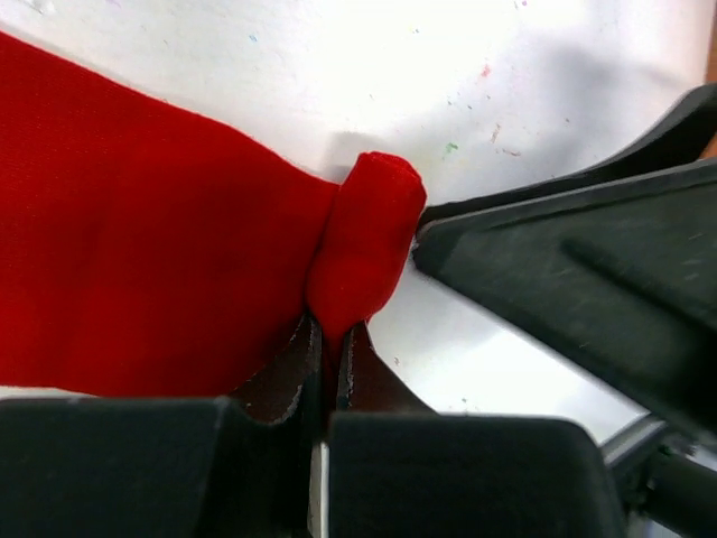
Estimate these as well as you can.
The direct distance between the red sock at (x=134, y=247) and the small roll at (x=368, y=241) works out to 2.6 inches.
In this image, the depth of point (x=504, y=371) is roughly 9.6 inches.
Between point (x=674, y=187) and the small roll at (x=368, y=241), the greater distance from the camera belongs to the small roll at (x=368, y=241).
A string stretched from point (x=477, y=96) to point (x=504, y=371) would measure 5.7 inches.
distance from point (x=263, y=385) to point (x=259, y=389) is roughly 0.1 inches
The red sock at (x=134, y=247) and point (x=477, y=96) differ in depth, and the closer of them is the red sock at (x=134, y=247).
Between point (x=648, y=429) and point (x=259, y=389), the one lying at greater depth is point (x=648, y=429).
